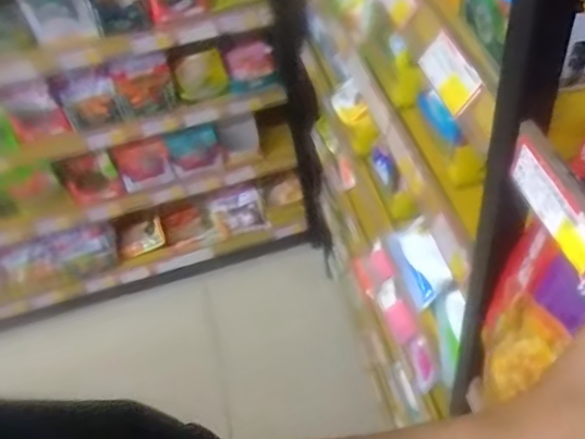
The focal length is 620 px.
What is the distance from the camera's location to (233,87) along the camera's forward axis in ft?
5.18

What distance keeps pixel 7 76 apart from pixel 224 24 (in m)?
0.49

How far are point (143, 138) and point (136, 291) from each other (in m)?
0.67

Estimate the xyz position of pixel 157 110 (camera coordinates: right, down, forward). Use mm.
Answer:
(-321, -262, 1552)

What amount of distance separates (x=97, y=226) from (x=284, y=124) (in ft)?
1.94

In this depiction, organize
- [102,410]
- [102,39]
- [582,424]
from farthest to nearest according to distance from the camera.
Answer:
1. [102,39]
2. [102,410]
3. [582,424]

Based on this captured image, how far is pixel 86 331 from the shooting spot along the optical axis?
199.4cm

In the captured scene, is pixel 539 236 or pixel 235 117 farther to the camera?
pixel 235 117

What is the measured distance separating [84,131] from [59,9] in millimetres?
276

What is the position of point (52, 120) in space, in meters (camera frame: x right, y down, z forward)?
(-0.555, -0.230, 1.527)

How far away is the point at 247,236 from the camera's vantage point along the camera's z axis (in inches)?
77.43

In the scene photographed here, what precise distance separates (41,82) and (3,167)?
267 mm

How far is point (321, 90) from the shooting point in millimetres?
1337

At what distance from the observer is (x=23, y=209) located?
1.69 m

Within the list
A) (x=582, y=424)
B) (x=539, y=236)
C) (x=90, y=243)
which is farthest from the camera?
(x=90, y=243)

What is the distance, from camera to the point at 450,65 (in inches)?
20.58

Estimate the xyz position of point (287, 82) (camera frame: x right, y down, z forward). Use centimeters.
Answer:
(-0.9, -34.5, 158.3)

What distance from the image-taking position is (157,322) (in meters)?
2.01

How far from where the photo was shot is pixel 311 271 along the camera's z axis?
1942 mm

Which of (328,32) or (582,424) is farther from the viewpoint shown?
(328,32)

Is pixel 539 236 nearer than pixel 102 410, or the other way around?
pixel 102 410

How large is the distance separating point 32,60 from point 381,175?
0.91 m

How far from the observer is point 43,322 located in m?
1.97
